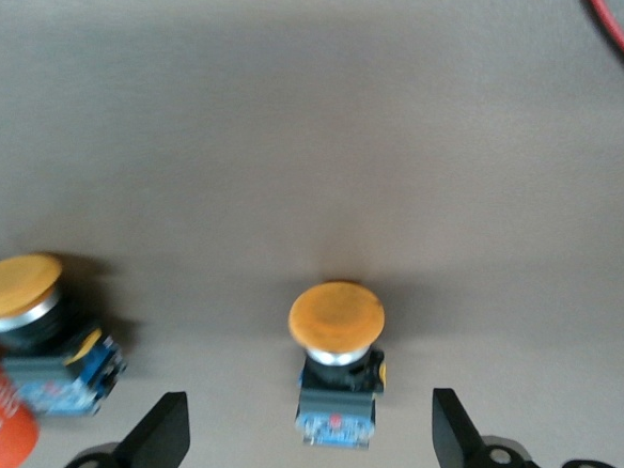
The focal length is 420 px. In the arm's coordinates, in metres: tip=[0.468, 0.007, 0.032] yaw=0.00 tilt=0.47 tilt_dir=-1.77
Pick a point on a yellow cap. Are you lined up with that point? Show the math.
Yellow cap: at (337, 317)
Going straight down, the gripper lands at: (317, 374)
Error right in the picture ≈ 0.008 m
Error up in the picture ≈ 0.028 m
Picture right, in the arm's axes = (cos(yaw), sin(yaw)) = (cos(0.00), sin(0.00)) = (1.000, 0.000)
Picture up, in the arm's axes = (-sin(yaw), cos(yaw)) = (0.000, 1.000)
Move = error right * picture right + error up * picture up = 0.008 * (1.000, 0.000) + 0.028 * (0.000, 1.000) = (0.008, 0.028) m
Target = tip + move = (0.468, 0.007) + (0.008, 0.028) = (0.476, 0.035) m
Distance to move = sqrt(0.008^2 + 0.028^2) = 0.029 m
Lined up (within 0.02 m)? 0.029 >= 0.02, so no
